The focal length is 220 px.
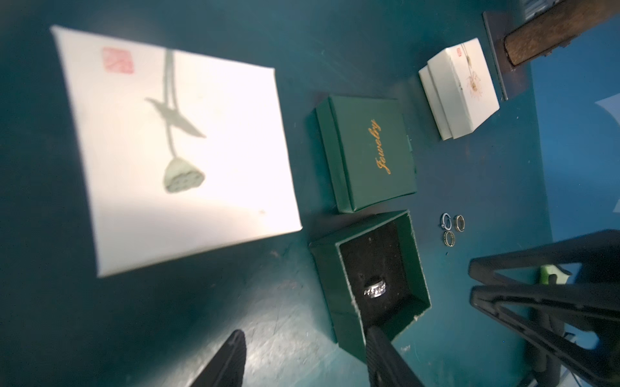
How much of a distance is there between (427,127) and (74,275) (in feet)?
1.028

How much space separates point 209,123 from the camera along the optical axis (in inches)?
4.40

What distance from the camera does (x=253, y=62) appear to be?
0.152m

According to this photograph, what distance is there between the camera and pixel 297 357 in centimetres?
15.1

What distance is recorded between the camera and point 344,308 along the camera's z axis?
149 mm

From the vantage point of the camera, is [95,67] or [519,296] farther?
[519,296]

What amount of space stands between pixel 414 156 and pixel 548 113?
460mm

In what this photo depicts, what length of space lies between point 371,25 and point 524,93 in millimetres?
423

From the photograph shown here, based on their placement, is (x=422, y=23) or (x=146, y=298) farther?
(x=422, y=23)

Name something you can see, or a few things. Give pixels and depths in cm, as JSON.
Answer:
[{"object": "white box", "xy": [174, 150], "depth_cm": 10.2}]

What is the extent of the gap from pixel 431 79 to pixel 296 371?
0.965ft

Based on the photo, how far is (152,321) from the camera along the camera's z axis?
0.113 m

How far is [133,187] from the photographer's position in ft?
0.307

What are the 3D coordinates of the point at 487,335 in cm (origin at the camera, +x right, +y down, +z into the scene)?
(23.5, 16.0, 28.1)

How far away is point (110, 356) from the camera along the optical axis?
104 millimetres

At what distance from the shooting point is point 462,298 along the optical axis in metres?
0.260

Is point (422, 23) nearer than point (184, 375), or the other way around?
point (184, 375)

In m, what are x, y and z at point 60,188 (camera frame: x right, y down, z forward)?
(-0.113, -0.007, 0.099)
